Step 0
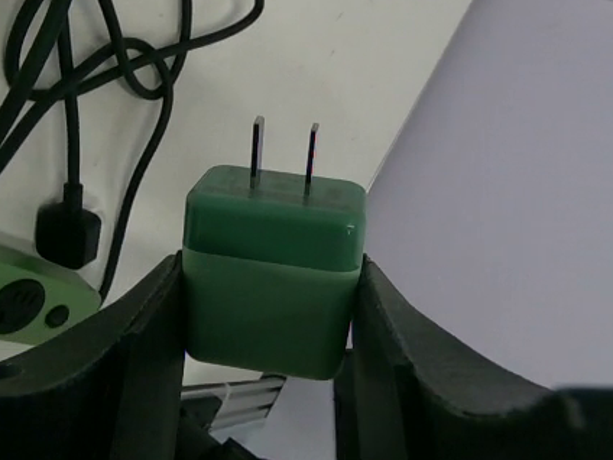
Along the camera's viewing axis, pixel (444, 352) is 87 millimetres out.
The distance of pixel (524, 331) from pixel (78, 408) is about 761 millimetres.
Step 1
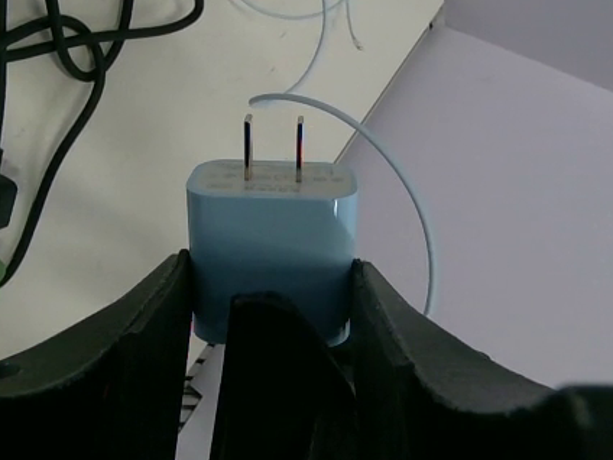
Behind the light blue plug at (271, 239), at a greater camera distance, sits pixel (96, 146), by 299 millimetres.
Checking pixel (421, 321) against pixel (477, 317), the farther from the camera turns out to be pixel (477, 317).
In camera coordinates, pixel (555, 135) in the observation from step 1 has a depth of 830 millimetres.
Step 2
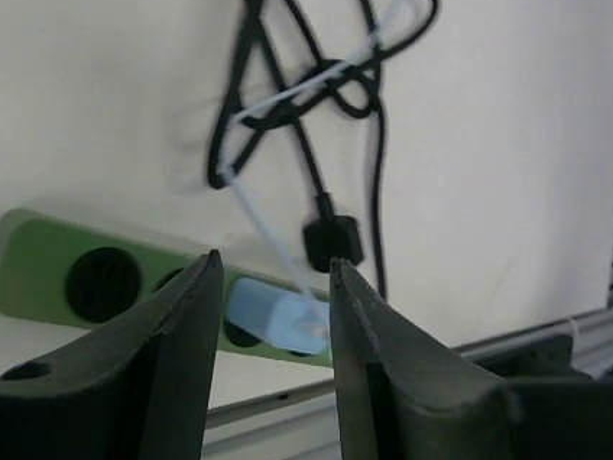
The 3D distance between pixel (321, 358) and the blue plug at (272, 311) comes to 127 millimetres.
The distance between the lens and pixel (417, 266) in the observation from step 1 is 823 millimetres.
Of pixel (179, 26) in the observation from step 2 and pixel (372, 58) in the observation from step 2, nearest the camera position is pixel (179, 26) in the observation from step 2.
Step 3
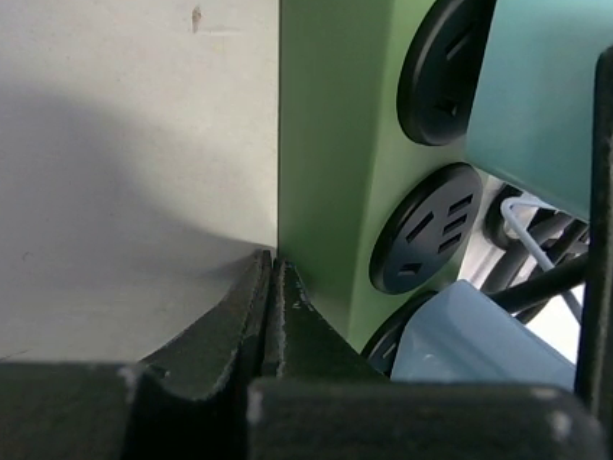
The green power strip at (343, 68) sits 106 millimetres from the camera.
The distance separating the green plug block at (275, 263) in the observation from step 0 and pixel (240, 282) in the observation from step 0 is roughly 9 millimetres.
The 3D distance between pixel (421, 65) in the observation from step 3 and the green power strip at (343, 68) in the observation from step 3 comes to 15 millimetres.
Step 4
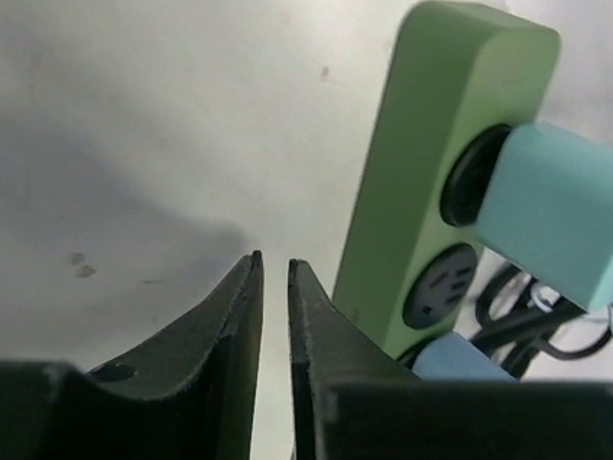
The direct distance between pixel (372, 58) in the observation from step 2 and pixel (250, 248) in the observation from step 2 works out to 154 millimetres.
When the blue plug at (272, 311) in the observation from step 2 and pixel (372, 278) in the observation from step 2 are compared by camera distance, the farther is pixel (372, 278) in the observation from step 2.
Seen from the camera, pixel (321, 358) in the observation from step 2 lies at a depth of 397 millimetres.
